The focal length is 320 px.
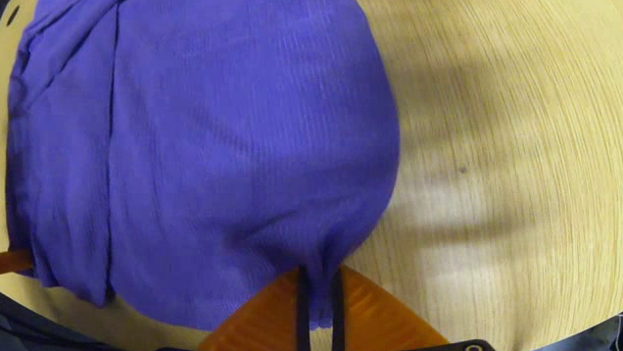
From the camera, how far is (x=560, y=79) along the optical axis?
12.2cm

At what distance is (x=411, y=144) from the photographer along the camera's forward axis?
0.474 feet

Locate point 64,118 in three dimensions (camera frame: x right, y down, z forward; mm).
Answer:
(-199, -46, 193)

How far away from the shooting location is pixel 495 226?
133mm

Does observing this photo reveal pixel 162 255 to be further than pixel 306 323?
Yes

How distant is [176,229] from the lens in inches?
6.54

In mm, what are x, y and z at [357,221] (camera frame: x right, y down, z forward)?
(21, 25, 148)

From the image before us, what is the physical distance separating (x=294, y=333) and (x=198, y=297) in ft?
0.30

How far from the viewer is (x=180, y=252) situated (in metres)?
0.17

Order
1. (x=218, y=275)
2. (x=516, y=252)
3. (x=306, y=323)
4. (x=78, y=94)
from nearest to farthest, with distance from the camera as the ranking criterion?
(x=306, y=323) → (x=516, y=252) → (x=218, y=275) → (x=78, y=94)

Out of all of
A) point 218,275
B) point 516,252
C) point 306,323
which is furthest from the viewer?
point 218,275

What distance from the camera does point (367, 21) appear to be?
0.15 meters

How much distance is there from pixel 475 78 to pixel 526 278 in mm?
119

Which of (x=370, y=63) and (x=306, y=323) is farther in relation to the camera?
(x=370, y=63)

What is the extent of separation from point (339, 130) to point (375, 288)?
0.08m

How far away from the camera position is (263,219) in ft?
0.51

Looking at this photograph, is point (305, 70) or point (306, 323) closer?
point (306, 323)

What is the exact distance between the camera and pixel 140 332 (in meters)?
0.19

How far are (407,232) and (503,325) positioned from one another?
0.285 ft

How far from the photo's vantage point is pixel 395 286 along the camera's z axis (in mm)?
146

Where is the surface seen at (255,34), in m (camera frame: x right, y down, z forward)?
(-0.031, -0.088, 0.158)

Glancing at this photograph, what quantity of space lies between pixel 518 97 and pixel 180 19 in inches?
8.24

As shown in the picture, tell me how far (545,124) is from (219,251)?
0.18m
